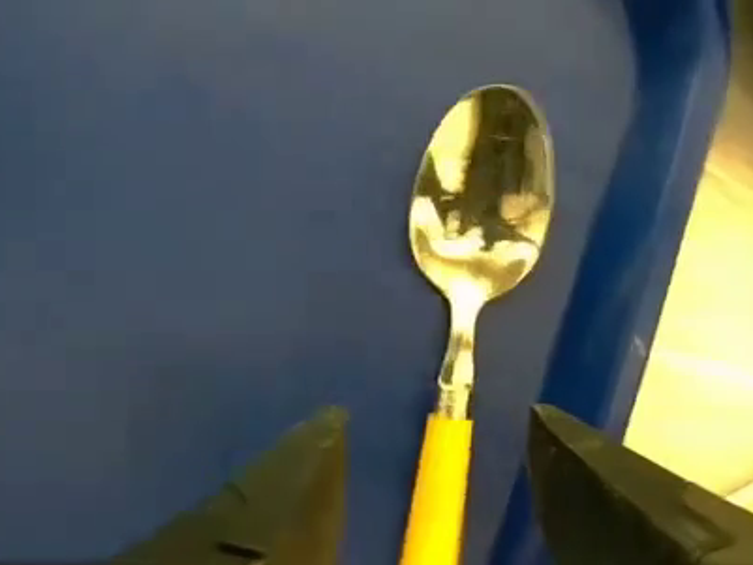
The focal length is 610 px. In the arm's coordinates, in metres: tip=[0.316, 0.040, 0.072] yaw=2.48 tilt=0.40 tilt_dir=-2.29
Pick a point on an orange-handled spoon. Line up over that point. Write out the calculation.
Orange-handled spoon: pixel (457, 321)
Spot straight below the gripper: (418, 401)
Gap right in the picture ≈ 0.013 m
Gap up in the picture ≈ 0.026 m
Picture right, in the arm's axes = (cos(yaw), sin(yaw)) = (cos(2.48), sin(2.48)) = (-0.789, 0.614)
Picture up, in the arm's axes = (-sin(yaw), cos(yaw)) = (-0.614, -0.789)
Move = gap right × picture right + gap up × picture up = 0.013 × (-0.789, 0.614) + 0.026 × (-0.614, -0.789) = (-0.026, -0.013) m
New position = tip + move = (0.316, 0.040) + (-0.026, -0.013) = (0.290, 0.027) m
Distance to move = √((-0.026)² + (-0.013)²) = 0.029 m
Lined up already (within 0.02 m)? 0.029 ≥ 0.02, so no
